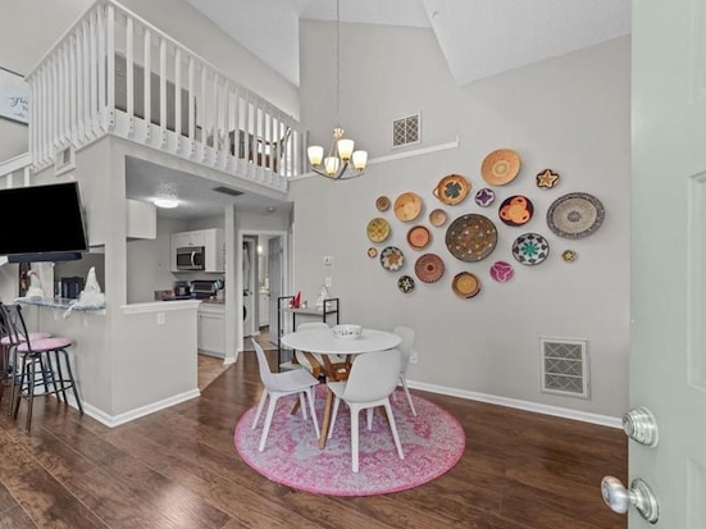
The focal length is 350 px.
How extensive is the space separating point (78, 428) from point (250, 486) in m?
1.78

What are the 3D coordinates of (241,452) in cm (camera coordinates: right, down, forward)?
(-82, 137, 249)

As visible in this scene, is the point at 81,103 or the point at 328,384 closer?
the point at 328,384

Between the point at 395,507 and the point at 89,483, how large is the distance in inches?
74.3

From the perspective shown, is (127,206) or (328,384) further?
(127,206)

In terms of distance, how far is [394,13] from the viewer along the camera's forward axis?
418 cm

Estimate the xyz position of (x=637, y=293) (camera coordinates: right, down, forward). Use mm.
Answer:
(553, 58, 721)

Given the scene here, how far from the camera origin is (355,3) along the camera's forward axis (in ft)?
14.3

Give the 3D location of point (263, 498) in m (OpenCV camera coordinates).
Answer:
(-0.53, 1.38, 2.01)

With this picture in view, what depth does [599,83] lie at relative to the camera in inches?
126

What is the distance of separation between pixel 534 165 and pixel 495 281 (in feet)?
3.76

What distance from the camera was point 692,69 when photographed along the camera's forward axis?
1.90 ft

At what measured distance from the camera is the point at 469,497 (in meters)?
2.10

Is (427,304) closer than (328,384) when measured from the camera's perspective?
No

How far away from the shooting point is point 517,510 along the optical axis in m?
2.01

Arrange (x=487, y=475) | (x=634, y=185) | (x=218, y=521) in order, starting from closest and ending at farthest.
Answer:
(x=634, y=185)
(x=218, y=521)
(x=487, y=475)

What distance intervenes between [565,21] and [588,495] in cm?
342

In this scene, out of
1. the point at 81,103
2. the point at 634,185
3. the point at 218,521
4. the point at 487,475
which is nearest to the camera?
the point at 634,185

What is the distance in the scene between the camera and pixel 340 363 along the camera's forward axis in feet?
10.3

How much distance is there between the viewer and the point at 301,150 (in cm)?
515

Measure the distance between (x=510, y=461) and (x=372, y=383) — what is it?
1143mm

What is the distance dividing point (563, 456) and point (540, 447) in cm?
16

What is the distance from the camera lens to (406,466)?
7.79ft
